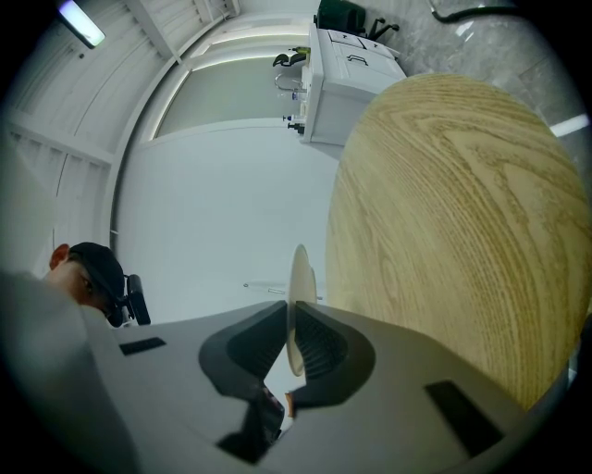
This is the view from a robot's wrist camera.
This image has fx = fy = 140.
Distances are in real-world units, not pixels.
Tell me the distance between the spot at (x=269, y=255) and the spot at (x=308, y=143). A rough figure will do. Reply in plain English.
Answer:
The 3D distance between the spot at (x=269, y=255) and the spot at (x=308, y=143) comes to 31in.
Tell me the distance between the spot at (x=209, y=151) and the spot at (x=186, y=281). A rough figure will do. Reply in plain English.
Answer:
The 3D distance between the spot at (x=209, y=151) and the spot at (x=186, y=281) comes to 39in.
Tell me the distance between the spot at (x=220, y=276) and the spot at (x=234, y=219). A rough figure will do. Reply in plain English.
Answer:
The 3D distance between the spot at (x=220, y=276) and the spot at (x=234, y=219) comes to 15in.
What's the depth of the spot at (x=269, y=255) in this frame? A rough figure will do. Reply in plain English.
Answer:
From the lens, the spot at (x=269, y=255) is about 33in away.
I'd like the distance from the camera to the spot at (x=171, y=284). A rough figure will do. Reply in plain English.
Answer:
By my estimate, the spot at (x=171, y=284) is 34in from the camera.
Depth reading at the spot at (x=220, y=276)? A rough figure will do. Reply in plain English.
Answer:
The photo places the spot at (x=220, y=276) at a depth of 34in.
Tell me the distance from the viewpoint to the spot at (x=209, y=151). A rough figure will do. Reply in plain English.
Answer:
In camera coordinates, the spot at (x=209, y=151) has a depth of 34in.
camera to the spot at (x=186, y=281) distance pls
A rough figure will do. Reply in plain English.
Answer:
The camera sees the spot at (x=186, y=281) at a depth of 34in.
